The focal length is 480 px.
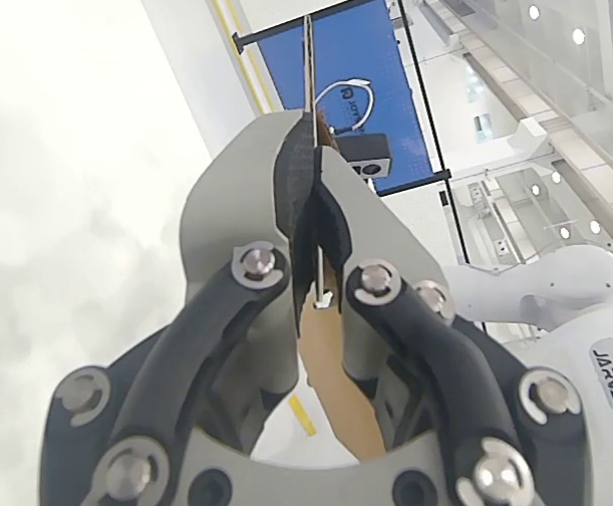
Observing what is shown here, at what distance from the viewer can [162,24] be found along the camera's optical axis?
85.70 inches

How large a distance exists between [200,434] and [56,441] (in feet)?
0.065

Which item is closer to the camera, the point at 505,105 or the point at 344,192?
the point at 344,192

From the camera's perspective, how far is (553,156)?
257.60 inches

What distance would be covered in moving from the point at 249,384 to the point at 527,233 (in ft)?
22.402

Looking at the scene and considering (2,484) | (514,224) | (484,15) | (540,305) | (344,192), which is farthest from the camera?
(484,15)

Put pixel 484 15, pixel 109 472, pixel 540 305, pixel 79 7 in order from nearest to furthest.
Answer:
pixel 109 472, pixel 79 7, pixel 540 305, pixel 484 15

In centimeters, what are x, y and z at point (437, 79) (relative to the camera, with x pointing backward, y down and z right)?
(-691.1, -259.2, 200.3)

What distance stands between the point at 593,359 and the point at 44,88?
644 mm

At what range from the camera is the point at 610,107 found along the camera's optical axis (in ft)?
18.777

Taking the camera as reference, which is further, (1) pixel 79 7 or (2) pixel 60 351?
(1) pixel 79 7

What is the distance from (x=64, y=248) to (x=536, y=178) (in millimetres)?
7152

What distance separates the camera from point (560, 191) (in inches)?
250.59

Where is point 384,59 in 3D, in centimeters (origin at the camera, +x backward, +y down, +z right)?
(-316.9, -133.4, 54.8)

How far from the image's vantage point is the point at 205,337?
8.1 centimetres

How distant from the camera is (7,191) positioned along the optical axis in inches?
16.82

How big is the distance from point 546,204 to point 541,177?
455 millimetres

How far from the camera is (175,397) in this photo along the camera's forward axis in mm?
73

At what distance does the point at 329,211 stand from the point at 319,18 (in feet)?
10.916

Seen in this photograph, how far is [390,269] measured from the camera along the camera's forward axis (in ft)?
0.300

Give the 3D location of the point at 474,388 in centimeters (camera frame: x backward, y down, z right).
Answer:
(-7.3, 1.9, 2.4)

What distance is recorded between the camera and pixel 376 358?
0.090 meters

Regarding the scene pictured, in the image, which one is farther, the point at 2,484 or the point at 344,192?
the point at 2,484
